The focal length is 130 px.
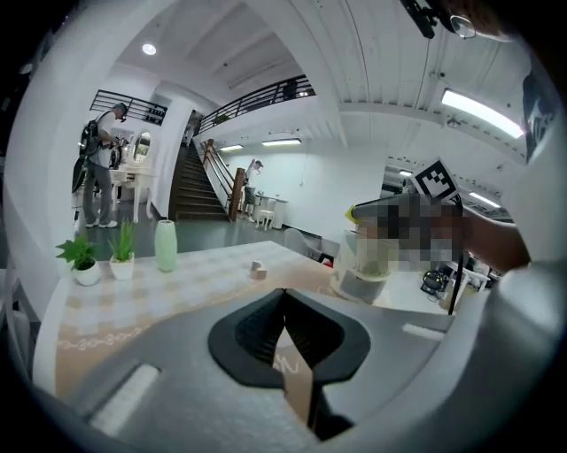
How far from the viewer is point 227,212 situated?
321.5 centimetres

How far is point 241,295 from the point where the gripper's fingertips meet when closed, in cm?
22.5

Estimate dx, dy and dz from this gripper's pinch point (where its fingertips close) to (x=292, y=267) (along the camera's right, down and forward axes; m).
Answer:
(0.031, 0.110, 0.364)

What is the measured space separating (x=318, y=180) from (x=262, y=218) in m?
1.671

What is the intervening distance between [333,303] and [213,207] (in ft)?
11.254

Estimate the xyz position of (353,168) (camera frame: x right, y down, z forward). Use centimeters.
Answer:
(167.8, -129.6, 282.0)

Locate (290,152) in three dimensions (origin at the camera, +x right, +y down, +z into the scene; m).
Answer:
(0.228, -1.997, 3.514)

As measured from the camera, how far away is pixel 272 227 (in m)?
3.417

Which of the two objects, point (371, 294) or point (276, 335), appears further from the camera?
point (371, 294)

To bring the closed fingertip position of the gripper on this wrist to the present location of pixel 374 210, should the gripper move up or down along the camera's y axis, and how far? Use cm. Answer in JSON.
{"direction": "up", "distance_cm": 7.6}

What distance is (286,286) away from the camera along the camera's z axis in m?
0.350

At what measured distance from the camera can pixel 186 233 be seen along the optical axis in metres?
1.789

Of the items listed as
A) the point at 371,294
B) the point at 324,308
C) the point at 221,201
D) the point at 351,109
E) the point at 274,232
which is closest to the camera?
the point at 324,308

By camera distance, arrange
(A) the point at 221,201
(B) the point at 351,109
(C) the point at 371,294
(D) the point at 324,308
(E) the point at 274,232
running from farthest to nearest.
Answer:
(A) the point at 221,201, (E) the point at 274,232, (B) the point at 351,109, (C) the point at 371,294, (D) the point at 324,308

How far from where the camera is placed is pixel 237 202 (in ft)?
10.111

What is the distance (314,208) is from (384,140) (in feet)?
7.748

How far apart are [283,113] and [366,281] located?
10.394 feet

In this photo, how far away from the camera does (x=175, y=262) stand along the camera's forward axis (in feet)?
0.957

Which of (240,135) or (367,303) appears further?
(240,135)

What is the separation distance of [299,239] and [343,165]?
2.719 meters

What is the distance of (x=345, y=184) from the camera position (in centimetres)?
291.5

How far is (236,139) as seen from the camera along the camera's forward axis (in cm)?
389.0

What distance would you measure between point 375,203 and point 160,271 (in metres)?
0.495

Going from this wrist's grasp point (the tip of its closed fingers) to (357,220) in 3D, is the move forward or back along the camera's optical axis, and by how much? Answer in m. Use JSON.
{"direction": "forward", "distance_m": 0.132}

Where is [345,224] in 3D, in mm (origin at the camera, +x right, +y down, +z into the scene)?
(1496, 27, 2956)

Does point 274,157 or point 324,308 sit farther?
point 274,157

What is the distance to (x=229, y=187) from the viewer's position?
3162 mm
